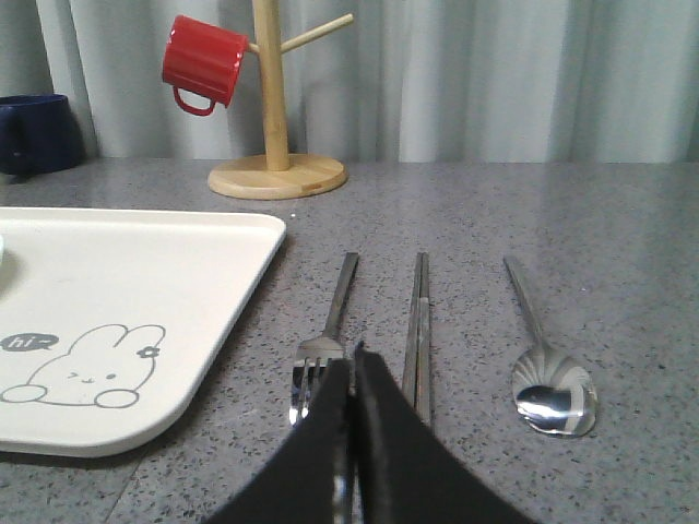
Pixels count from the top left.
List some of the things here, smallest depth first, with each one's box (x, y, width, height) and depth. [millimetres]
1. silver spoon: [503, 255, 96, 182], 248 mm
2. silver fork: [289, 252, 70, 174], 260 mm
3. white tray: [0, 207, 285, 249], 319 mm
4. red mug: [162, 15, 86, 101], 494 mm
5. wooden mug rack: [209, 0, 145, 200], 571 mm
6. dark blue mug: [0, 94, 85, 82], 608 mm

